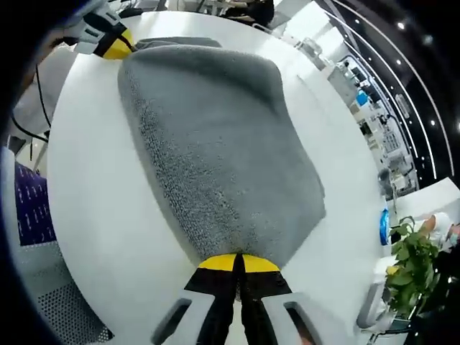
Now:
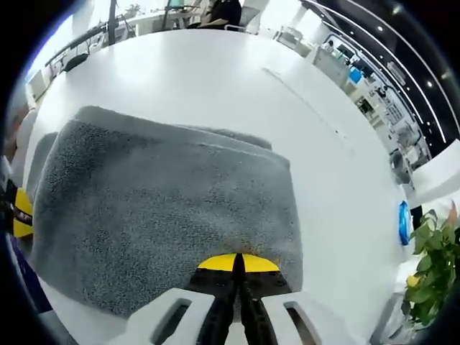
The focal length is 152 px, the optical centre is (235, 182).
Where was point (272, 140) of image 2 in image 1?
[307, 124]
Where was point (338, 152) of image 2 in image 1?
[342, 148]
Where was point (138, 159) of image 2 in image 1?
[247, 99]
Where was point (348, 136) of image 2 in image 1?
[348, 142]
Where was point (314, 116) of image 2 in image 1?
[328, 119]
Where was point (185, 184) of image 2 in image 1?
[276, 124]
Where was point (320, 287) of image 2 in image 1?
[334, 228]
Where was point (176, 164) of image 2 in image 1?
[269, 112]
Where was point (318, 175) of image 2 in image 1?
[330, 155]
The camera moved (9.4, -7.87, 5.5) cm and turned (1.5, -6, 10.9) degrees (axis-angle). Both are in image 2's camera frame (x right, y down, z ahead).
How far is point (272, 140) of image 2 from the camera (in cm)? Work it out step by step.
In image 1: (307, 124)
Lens distortion: too large to triangulate
Depth ≈ 19.0 cm
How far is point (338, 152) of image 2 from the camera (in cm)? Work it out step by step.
In image 1: (342, 148)
Lens distortion: too large to triangulate
Depth ≈ 24.3 cm
